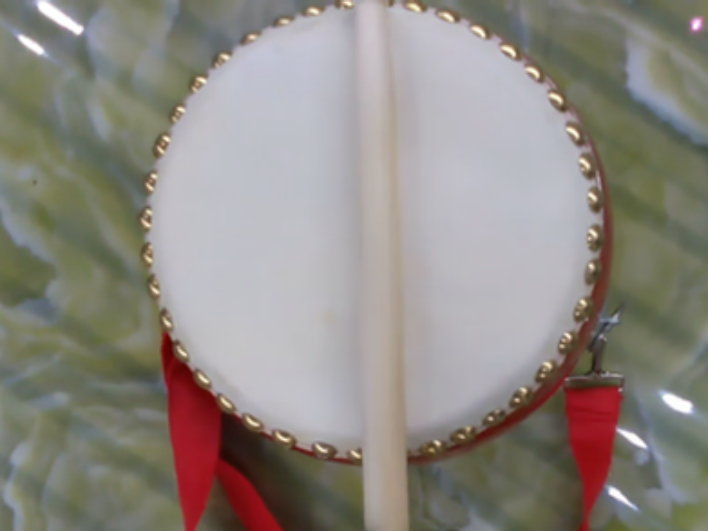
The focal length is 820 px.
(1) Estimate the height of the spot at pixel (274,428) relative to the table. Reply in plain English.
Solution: It's 105 millimeters up.
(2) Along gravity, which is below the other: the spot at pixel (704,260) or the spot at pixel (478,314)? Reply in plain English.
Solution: The spot at pixel (704,260) is lower.
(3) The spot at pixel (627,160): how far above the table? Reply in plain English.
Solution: It's 0 millimeters up.
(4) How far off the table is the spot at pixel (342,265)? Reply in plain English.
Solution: Its height is 112 millimeters.
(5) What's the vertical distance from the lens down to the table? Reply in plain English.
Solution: The camera is at 393 millimeters.
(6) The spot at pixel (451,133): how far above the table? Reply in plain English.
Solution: It's 110 millimeters up.
